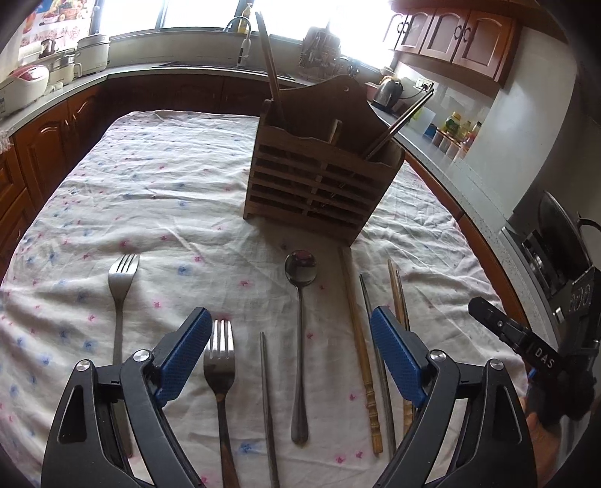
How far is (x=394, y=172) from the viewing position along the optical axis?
21.1cm

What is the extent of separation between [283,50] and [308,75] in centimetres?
27.1

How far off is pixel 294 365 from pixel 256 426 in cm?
6.1

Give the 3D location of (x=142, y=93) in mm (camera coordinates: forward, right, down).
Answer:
(851, -781, -816)

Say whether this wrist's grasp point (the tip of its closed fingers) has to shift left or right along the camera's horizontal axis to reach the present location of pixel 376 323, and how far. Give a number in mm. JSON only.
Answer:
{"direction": "right", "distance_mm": 45}

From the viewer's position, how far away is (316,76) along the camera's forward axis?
49.69 inches

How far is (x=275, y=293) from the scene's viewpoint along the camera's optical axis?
214 millimetres

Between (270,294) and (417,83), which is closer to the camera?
(270,294)

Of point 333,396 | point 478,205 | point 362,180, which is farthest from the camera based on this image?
point 478,205

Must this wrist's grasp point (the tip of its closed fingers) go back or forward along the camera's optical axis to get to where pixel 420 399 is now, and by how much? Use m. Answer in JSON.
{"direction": "back", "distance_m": 0.074}

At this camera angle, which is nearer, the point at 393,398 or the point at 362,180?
the point at 393,398

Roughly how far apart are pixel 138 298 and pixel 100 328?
4.6cm

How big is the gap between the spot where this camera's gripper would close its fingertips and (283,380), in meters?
0.08

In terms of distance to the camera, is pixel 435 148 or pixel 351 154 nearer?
pixel 351 154

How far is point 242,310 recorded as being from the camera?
19.3cm

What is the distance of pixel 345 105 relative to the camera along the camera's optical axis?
8.70 inches

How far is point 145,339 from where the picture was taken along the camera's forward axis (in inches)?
5.82

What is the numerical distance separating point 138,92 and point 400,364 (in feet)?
4.71

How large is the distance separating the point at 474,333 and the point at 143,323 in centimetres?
40.5

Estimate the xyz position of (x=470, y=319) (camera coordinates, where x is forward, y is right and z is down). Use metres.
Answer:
(0.257, 0.273, 0.110)

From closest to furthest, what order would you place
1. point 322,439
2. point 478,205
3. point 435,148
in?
point 322,439 → point 478,205 → point 435,148

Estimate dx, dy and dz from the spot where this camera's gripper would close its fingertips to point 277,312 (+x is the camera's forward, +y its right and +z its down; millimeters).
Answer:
(70, -10, 24)

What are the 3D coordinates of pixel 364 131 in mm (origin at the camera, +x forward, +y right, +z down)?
(237, 88, -133)

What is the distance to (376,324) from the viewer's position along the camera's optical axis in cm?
10.7

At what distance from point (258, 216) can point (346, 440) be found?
0.25 metres

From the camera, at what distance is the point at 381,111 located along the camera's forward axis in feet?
3.60

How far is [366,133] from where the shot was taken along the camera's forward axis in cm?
23.8
